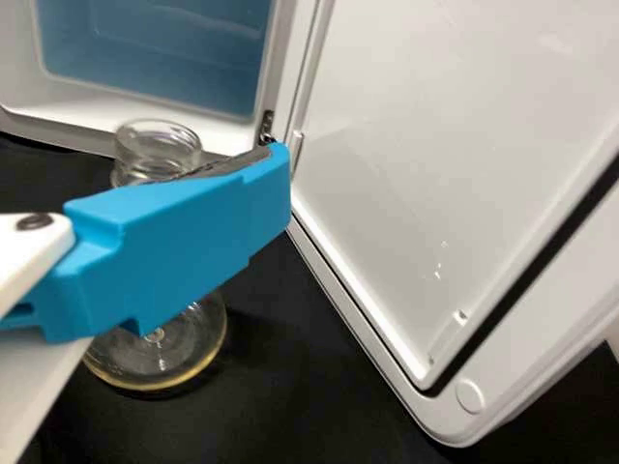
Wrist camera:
- please estimate depth for the incubator at 146,58
- 454 millimetres.
- which one is more distant the spot at pixel 489,370 or the spot at pixel 501,434
- The spot at pixel 501,434.
- Estimate the distance that separates the spot at pixel 551,29 and the incubator at 146,58.
- 409 millimetres.
- How distant is the spot at pixel 487,132 from the spot at pixel 368,267?
- 116 millimetres.
- Next, the distance between the spot at pixel 344,254 and the spot at pixel 339,290.
- 26 millimetres.
